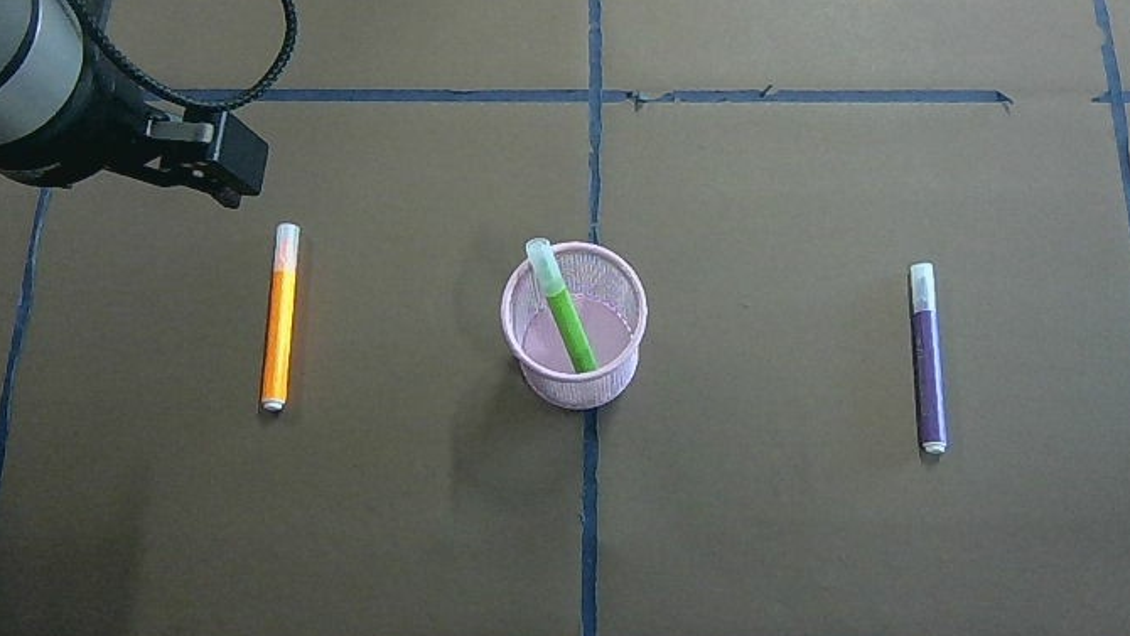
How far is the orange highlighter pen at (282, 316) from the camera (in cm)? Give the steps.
Edge pixels: (272, 411), (291, 221)
Real size ~ 13.7 cm
Size in pixels = sqrt((291 - 272)**2 + (411 - 221)**2) = 191 px
Focal length ~ 1180 px
Depth = focal length * real size / size in pixels = 1180 * 13.7 / 191 = 84.6 cm
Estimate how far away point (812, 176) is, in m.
0.880
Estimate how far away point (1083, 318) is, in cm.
84.0
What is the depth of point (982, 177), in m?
0.877
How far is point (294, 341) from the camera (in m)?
0.826
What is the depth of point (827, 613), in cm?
76.5
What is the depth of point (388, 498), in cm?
79.0
